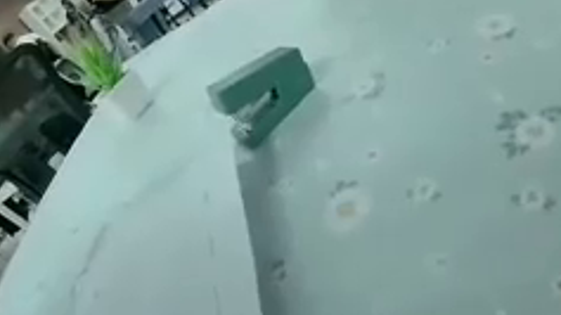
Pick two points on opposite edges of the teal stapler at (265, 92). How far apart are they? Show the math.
Actual span: about 6.0 cm
Edges: (232, 117), (307, 62)
Span in the image = sqrt((307 - 232)^2 + (117 - 62)^2) = 93 px
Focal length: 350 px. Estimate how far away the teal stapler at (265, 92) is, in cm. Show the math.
Distance = focal length * actual span / span in the image = 350 * 6.0 / 93 = 22.6 cm
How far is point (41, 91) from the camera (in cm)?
118.0
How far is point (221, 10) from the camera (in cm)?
54.5
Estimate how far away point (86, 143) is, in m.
0.493
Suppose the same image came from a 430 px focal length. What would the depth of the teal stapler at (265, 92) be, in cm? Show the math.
Distance = focal length * actual span / span in the image = 430 * 6.0 / 93 = 27.7 cm
